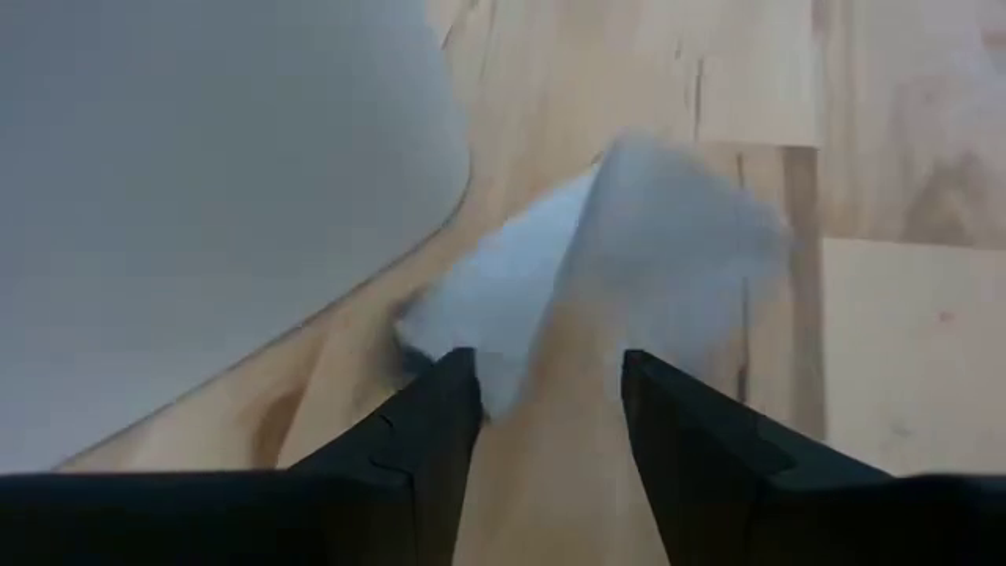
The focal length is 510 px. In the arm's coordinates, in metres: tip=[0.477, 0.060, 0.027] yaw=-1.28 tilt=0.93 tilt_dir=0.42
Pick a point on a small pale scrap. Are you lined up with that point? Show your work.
Small pale scrap: at (605, 258)
Going straight down, the gripper lands at: (562, 407)
Error right in the image ≈ 0.015 m
Error up in the image ≈ 0.041 m
Image right, in the arm's axes = (cos(yaw), sin(yaw)) = (cos(-1.28), sin(-1.28)) = (0.287, -0.958)
Image up, in the arm's axes = (-sin(yaw), cos(yaw)) = (0.958, 0.287)
Move = error right × image right + error up × image up = 0.015 × (0.287, -0.958) + 0.041 × (0.958, 0.287) = (0.044, -0.003) m
New position = tip + move = (0.477, 0.060) + (0.044, -0.003) = (0.521, 0.057) m
Length of the move = √(0.044² + (-0.003)²) = 0.044 m
Lined up (within 0.02 m)? 0.044 ≥ 0.02, so no
